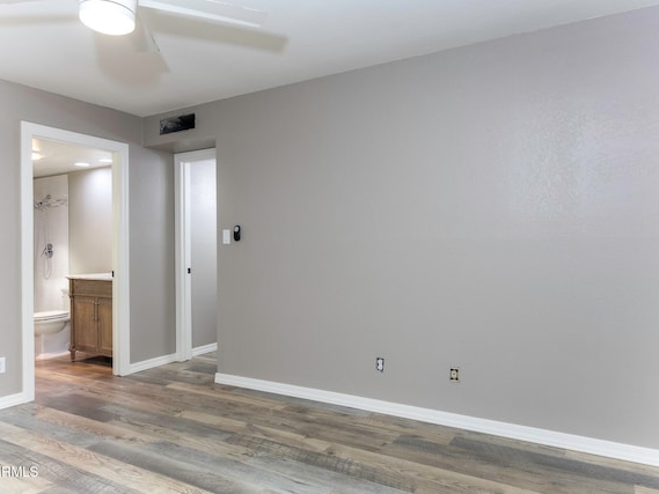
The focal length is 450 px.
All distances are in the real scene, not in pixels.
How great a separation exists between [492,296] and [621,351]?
735 millimetres

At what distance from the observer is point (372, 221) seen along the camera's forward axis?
10.7 ft

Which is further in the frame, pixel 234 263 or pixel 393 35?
pixel 234 263

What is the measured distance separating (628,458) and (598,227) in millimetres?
1291

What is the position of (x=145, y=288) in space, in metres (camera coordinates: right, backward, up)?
(-1.84, -4.46, -0.42)

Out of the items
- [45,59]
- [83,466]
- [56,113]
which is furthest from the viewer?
[56,113]

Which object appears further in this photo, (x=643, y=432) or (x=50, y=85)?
(x=50, y=85)

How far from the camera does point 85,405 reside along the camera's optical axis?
11.1 feet

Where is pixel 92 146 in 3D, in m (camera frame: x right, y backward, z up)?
(-2.13, -4.00, 0.90)

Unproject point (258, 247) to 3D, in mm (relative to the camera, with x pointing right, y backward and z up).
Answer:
(-600, -3795, 0)

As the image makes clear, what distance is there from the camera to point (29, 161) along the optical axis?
11.5 feet

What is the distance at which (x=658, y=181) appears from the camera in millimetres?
2442

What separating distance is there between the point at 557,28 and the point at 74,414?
4.08m

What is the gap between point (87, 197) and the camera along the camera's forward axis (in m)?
5.68

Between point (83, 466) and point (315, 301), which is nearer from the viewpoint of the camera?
point (83, 466)

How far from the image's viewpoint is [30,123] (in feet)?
11.6

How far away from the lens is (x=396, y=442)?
2.72 metres

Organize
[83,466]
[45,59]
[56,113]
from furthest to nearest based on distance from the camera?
[56,113], [45,59], [83,466]

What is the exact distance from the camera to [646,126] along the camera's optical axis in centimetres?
246

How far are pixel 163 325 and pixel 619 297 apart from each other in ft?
13.1

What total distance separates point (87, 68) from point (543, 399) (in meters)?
3.78

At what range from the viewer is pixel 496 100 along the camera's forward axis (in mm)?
2847

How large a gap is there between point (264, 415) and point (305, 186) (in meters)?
1.74
